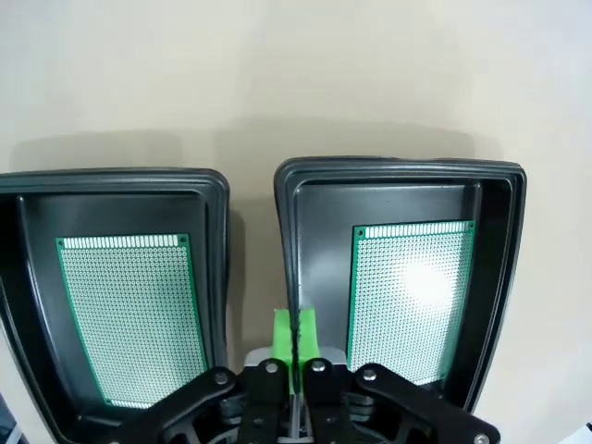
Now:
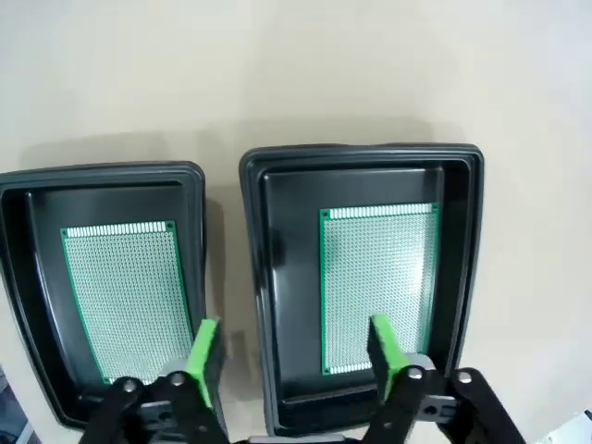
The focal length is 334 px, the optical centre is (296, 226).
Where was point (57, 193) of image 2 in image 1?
[54, 199]
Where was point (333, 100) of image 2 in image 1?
[374, 105]
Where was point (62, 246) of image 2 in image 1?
[58, 257]
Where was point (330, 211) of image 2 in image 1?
[366, 229]
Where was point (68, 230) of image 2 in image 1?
[65, 241]
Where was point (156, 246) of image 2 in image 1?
[167, 262]
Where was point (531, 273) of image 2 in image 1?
[554, 293]
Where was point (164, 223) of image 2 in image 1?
[176, 237]
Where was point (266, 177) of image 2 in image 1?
[299, 189]
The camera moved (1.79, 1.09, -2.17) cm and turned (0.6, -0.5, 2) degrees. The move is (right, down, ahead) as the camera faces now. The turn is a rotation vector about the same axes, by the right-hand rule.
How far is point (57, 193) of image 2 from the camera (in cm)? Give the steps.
In image 1: (54, 199)
Lens distortion: too large to triangulate
Estimated depth ≈ 16.6 cm
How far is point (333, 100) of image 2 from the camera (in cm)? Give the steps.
In image 1: (374, 105)
Lens distortion: too large to triangulate
Estimated depth ≈ 18.2 cm
